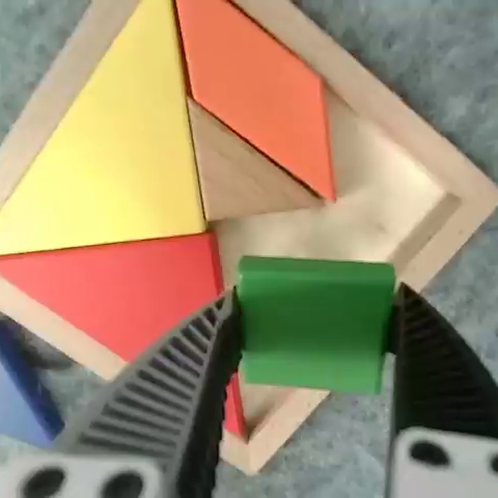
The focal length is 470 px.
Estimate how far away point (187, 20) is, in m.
0.120
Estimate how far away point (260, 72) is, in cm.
12.3
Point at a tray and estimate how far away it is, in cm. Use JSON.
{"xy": [475, 193], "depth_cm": 13.3}
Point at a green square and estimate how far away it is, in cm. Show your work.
Position in the image: (314, 337)
Endpoints: (242, 320), (388, 329)
Apparent size = sqrt((388 - 242)^2 + (329 - 320)^2) = 146 px
Real size ≈ 3.4 cm
Distance from the camera = focal length * real size / apparent size = 470 * 3.4 / 146 = 10.9 cm
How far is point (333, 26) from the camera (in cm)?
12.9
